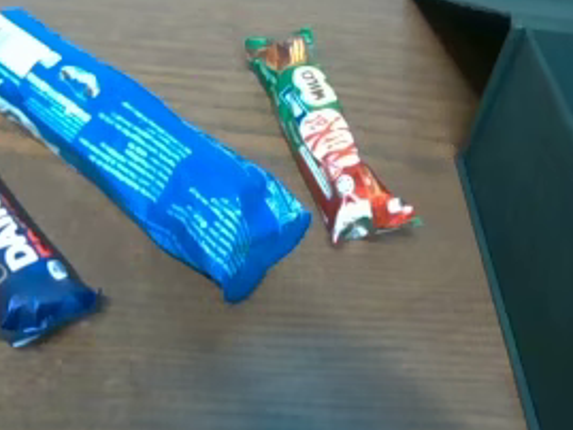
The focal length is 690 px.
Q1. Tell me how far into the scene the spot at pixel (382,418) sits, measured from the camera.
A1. 0.246 m

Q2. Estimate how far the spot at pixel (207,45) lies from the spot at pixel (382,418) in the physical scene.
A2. 0.223 m

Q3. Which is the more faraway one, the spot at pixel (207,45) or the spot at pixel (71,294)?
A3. the spot at pixel (207,45)

